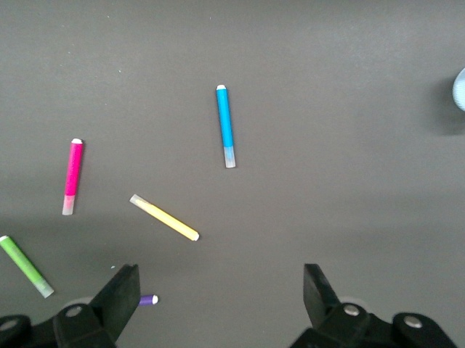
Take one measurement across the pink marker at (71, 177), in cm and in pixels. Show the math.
True size ≈ 13.5 cm
Opposite edges: (67, 214), (77, 139)
Size in pixels = √((77 - 67)² + (214 - 139)²) = 76 px
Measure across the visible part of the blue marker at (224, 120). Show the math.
True size ≈ 13.4 cm
Opposite edges: (220, 85), (231, 167)
Size in pixels = √((231 - 220)² + (167 - 85)²) = 83 px
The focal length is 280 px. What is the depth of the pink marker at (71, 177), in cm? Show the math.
Depth = focal length × true size / size in pixels = 280 × 13.5 / 76 = 49.7 cm
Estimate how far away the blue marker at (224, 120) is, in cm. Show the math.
Depth = focal length × true size / size in pixels = 280 × 13.4 / 83 = 45.2 cm
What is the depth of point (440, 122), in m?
0.461
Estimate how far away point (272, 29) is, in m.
0.437
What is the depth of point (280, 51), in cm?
44.3
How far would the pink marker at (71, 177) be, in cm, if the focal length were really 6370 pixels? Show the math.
Depth = focal length × true size / size in pixels = 6370 × 13.5 / 76 = 1131.5 cm
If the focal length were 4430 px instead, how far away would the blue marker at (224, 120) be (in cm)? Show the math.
Depth = focal length × true size / size in pixels = 4430 × 13.4 / 83 = 715.2 cm
